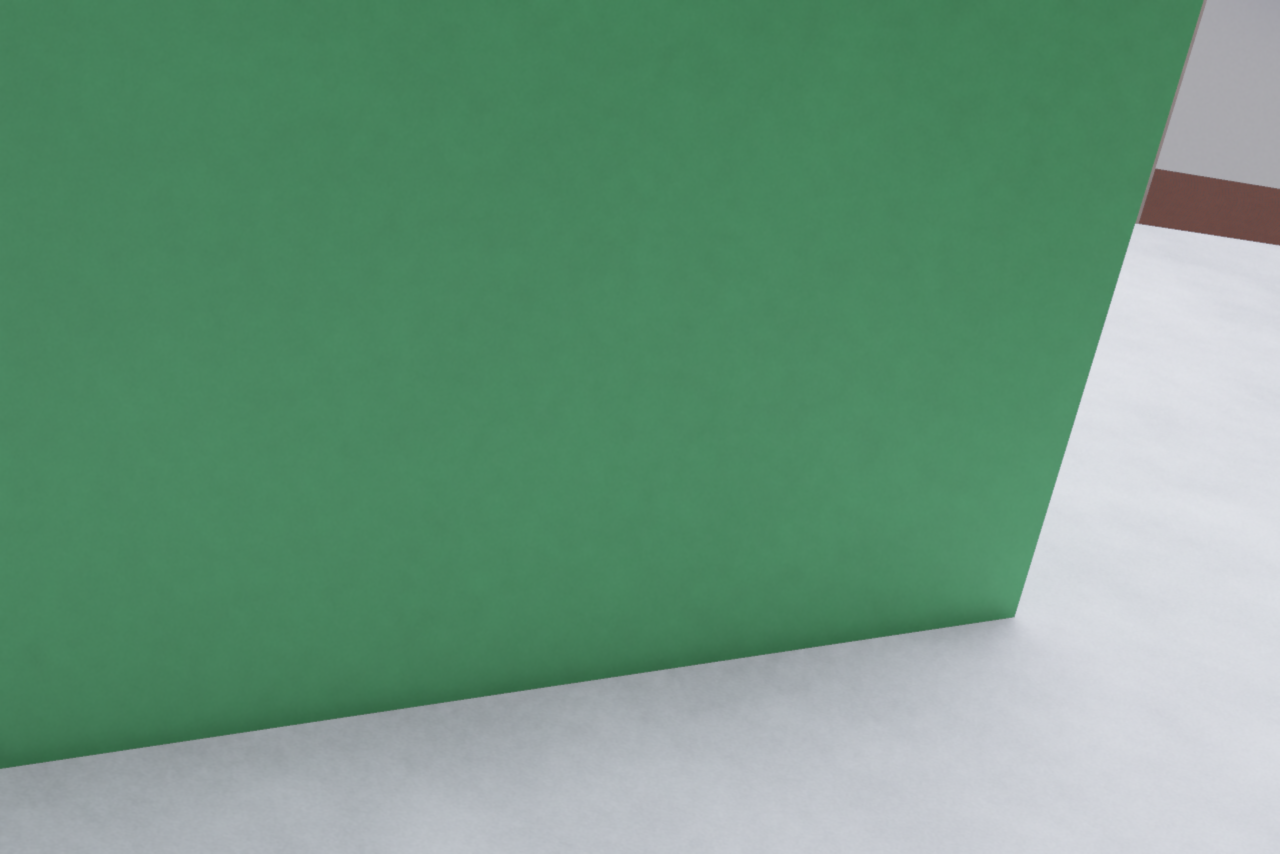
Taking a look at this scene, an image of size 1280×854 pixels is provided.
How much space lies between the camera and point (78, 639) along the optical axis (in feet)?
1.244

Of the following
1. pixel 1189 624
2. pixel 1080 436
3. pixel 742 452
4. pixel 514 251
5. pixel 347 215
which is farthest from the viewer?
pixel 1080 436

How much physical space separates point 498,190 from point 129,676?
114 millimetres

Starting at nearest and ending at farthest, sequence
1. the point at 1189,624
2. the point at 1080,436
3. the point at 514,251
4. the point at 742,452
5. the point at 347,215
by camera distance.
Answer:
the point at 347,215, the point at 514,251, the point at 742,452, the point at 1189,624, the point at 1080,436

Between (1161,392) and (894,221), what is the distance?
350 millimetres

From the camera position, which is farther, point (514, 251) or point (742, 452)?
point (742, 452)

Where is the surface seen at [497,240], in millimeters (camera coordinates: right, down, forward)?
(-27, -36, 399)

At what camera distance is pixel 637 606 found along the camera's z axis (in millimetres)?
462

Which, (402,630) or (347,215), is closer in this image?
(347,215)

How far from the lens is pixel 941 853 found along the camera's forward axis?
425 mm

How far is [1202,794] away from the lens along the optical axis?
0.476 metres

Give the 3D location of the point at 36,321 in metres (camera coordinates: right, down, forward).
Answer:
(-0.101, -0.018, 0.349)

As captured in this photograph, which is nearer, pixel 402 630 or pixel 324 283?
pixel 324 283

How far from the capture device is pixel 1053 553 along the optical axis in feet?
1.965

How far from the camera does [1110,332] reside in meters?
0.848

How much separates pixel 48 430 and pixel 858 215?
7.21 inches

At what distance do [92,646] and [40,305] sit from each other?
0.069 metres

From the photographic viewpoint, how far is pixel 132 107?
34.3 centimetres

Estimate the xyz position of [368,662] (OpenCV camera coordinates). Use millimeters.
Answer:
(-55, 48, 422)

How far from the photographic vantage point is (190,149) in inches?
13.89

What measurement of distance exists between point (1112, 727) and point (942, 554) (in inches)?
2.32

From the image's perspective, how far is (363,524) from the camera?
40.7 cm

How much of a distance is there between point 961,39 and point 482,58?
0.401ft
